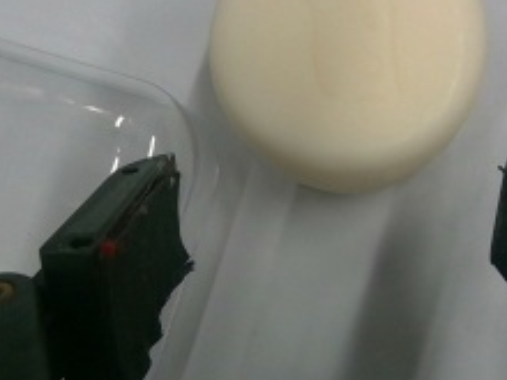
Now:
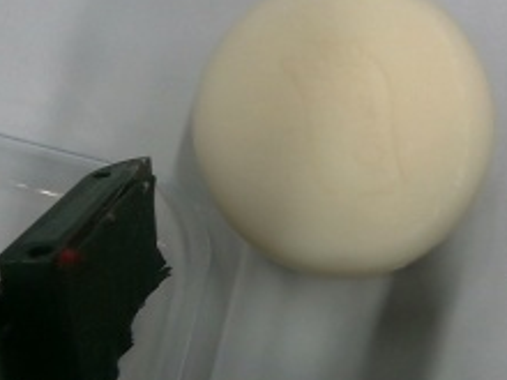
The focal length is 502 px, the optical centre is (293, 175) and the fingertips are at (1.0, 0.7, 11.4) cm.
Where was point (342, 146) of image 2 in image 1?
[345, 54]
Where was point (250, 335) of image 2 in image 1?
[251, 253]
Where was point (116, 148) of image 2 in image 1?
[145, 62]
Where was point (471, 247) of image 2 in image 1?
[466, 173]
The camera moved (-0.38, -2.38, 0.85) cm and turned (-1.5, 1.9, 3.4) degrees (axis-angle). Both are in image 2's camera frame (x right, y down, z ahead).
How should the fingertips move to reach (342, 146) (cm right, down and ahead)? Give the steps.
Same point in image 1: (345, 54)
Lens distortion: small
Corrected for the turn = (345, 54) rotated by (1.5, -1.9, -3.4) degrees = (321, 38)
Shift in y = 38 − 146 = -108 px
Pixels from centre = 38 − 175 = -137 px
Depth = (focal length × move down − pixels from centre × move ahead) / shift = (502 × (-2.38) − (-137) × 0.85) / (-108) = (-1194.76 − (-116.45)) / (-108) = -1078.31 / (-108) = 10.0 cm
Right of the camera = (x − centre x) × depth / focal length = (342 − 293) × 10.0 / 502 = 1.0 cm
Down from the camera = (y − centre y) × depth / focal length = (146 − 175) × 10.0 / 502 = -0.6 cm
From the fingertips = (right, down, depth) − fingertips = (1.0, -0.6, 10.0) − (1.0, 0.7, 11.4) = (0.0, -1.3, -1.4) cm
If I closed now, would that point be between the fingertips? maybe
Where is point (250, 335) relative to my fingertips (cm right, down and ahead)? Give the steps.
Same point in image 1: (251, 253)
Lens distortion: small
Corrected for the turn = (251, 253) rotated by (1.5, -1.9, -3.4) degrees = (239, 243)
Shift in y = 243 − 335 = -92 px
Pixels from centre = 243 − 175 = 68 px
Depth = (focal length × move down − pixels from centre × move ahead) / shift = (502 × (-2.38) − 68 × 0.85) / (-92) = (-1194.76 − 57.8) / (-92) = -1252.56 / (-92) = 13.6 cm
Right of the camera = (x − centre x) × depth / focal length = (250 − 293) × 13.6 / 502 = -1.2 cm
Down from the camera = (y − centre y) × depth / focal length = (335 − 175) × 13.6 / 502 = 4.3 cm
From the fingertips = (right, down, depth) − fingertips = (-1.2, 4.3, 13.6) − (1.0, 0.7, 11.4) = (-2.2, 3.6, 2.2) cm
If I closed now, would that point be between the fingertips? no
